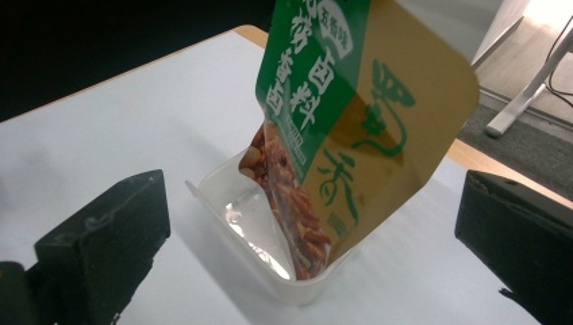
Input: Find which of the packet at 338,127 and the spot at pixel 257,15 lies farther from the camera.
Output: It would be the spot at pixel 257,15.
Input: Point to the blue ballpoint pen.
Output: I can't tell, because I don't see any blue ballpoint pen.
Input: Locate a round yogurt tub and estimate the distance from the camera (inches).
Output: I can't find the round yogurt tub in this picture.
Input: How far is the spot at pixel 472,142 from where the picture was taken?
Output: It's about 49.3 inches away.
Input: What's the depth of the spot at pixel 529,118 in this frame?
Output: Depth: 52.9 inches.
